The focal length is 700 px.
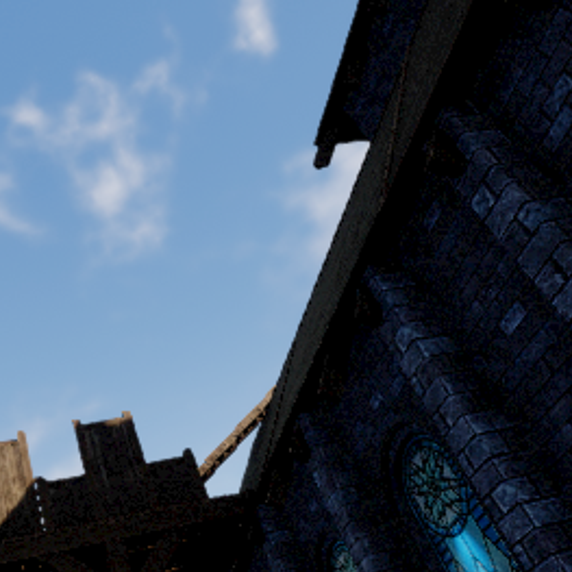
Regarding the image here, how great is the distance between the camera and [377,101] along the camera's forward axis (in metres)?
14.2

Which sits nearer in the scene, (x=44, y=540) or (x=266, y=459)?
(x=44, y=540)

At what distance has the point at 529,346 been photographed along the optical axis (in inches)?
276

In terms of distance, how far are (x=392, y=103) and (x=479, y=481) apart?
5688 mm

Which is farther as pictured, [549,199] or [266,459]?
[266,459]

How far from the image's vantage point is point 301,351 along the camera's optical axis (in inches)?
492

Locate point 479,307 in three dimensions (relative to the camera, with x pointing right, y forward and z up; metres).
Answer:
(1.81, 7.56, -0.28)

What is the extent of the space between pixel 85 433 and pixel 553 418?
8.77m

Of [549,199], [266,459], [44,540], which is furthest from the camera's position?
[266,459]

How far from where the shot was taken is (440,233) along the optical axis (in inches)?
314

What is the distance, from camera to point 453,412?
7.34m

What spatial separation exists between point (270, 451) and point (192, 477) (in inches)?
67.2

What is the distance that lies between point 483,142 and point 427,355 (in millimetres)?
2156

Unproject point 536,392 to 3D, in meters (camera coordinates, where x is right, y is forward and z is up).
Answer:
(2.19, 6.99, -1.04)

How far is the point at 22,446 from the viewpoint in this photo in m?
12.2

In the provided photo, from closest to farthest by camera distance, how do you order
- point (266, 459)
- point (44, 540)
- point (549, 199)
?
point (549, 199) → point (44, 540) → point (266, 459)

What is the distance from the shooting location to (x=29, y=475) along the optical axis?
1186 cm

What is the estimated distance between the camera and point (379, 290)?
27.2ft

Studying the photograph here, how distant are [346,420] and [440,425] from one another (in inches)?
108

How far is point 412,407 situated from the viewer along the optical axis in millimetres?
8723

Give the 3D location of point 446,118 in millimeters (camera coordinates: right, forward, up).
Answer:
(1350, 7077, 1461)

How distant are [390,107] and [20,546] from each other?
905cm
